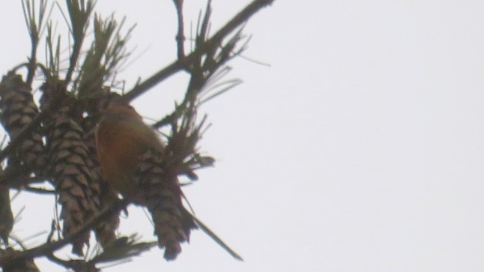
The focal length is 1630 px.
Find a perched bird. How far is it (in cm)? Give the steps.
Pixel: (144, 175)
Endpoints: (103, 111), (237, 258)
Size in the image = sqrt((237 - 103)**2 + (258 - 111)**2) = 199 px
True size ~ 13.8 cm
Distance = focal length * true size / size in the image = 1630 * 13.8 / 199 = 113.0 cm
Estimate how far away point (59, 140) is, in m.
1.167
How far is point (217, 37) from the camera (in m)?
1.169
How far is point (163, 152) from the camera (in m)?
1.123
